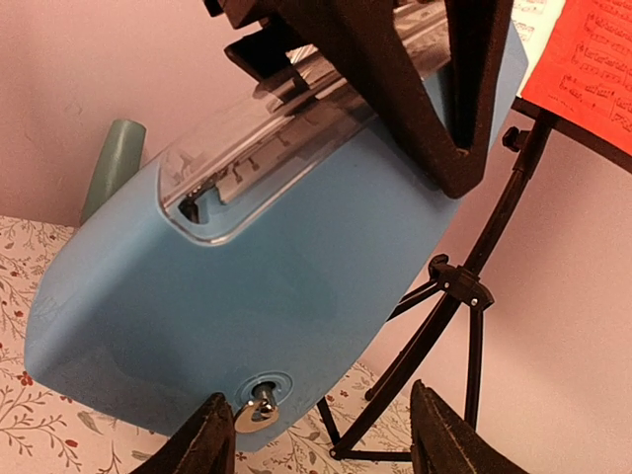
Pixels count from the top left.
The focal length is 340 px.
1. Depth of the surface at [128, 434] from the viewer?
24.3 cm
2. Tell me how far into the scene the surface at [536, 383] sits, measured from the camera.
48.9 cm
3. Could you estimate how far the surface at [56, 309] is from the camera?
6.6 cm
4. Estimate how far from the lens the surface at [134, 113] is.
57.7 cm
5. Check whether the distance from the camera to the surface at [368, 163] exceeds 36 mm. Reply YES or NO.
YES
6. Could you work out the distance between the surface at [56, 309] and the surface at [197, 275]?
4.0 cm
